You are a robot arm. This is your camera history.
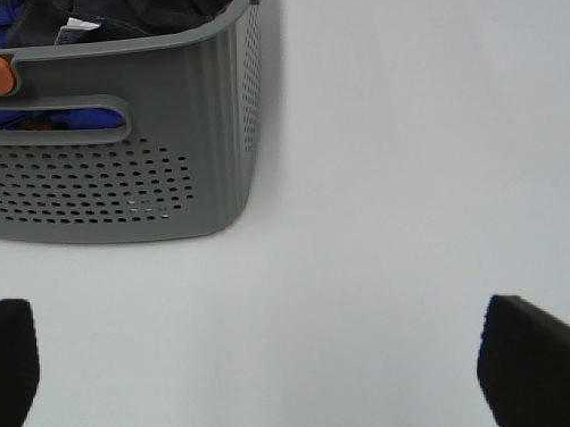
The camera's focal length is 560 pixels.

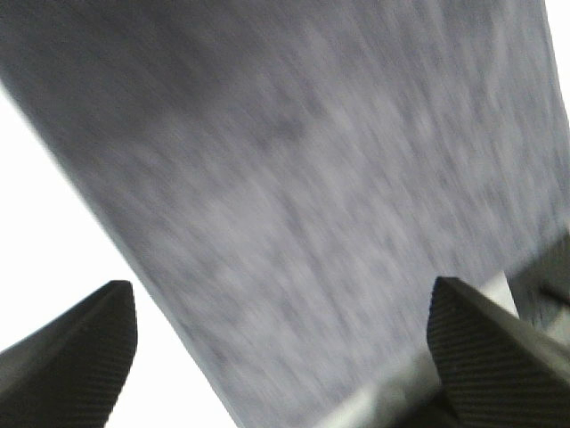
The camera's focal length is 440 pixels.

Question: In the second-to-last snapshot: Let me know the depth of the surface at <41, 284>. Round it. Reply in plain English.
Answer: 41 cm, roughly.

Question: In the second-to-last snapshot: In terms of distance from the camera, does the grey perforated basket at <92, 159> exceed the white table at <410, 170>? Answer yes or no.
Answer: no

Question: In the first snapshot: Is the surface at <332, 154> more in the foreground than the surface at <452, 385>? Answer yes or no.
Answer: no

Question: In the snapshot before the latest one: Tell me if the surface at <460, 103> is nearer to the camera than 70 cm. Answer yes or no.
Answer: yes

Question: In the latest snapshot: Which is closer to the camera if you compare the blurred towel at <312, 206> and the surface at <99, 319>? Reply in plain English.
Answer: Closer: the surface at <99, 319>

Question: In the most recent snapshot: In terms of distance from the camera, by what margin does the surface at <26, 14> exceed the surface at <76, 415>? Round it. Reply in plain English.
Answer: 12 cm farther.

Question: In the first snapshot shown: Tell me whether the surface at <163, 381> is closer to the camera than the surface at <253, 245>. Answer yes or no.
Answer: yes

